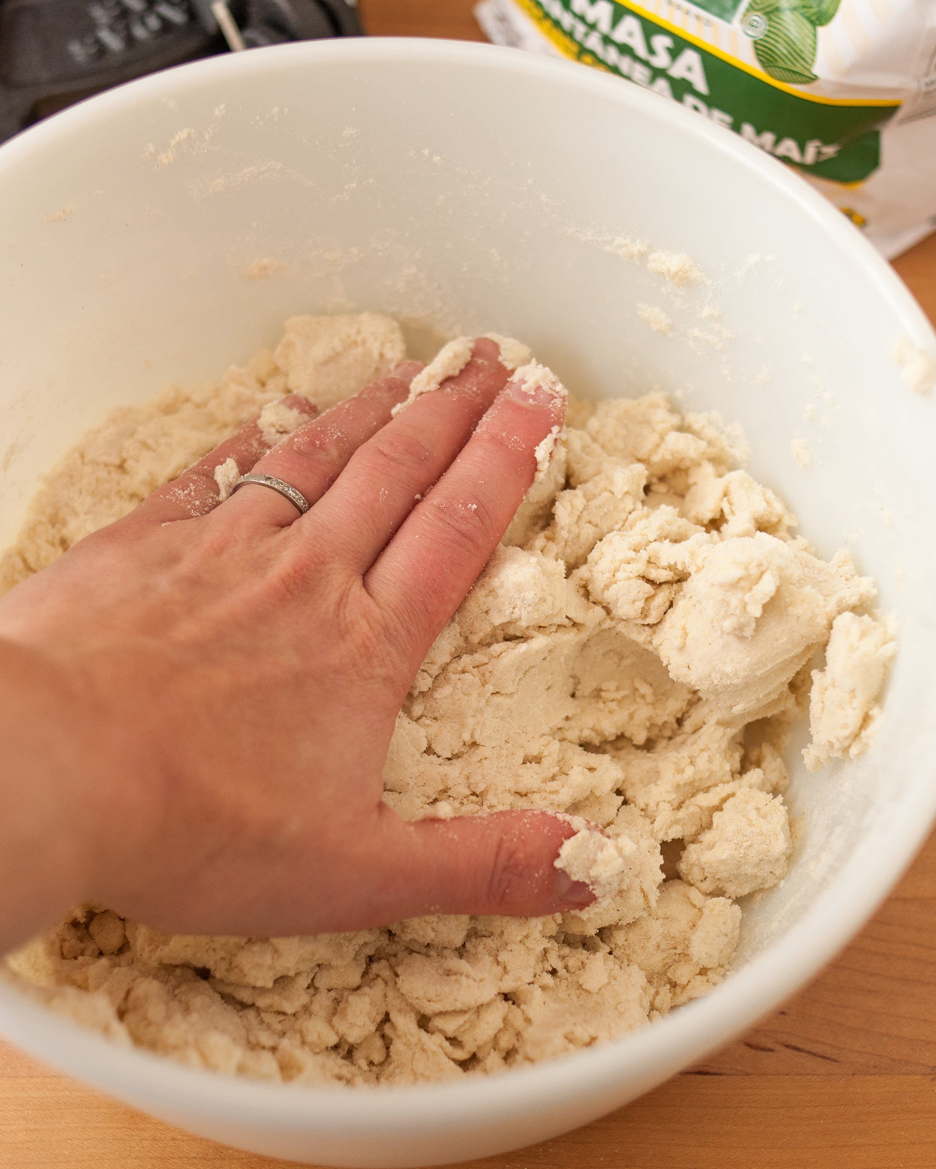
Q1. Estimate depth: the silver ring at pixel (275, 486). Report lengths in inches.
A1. 13.7

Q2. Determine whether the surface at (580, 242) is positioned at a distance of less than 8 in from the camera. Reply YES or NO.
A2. NO

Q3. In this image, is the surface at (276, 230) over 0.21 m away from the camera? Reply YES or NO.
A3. YES

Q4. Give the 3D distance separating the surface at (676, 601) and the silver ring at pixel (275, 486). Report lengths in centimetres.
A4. 10.9

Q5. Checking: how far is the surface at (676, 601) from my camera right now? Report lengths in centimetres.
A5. 34.5

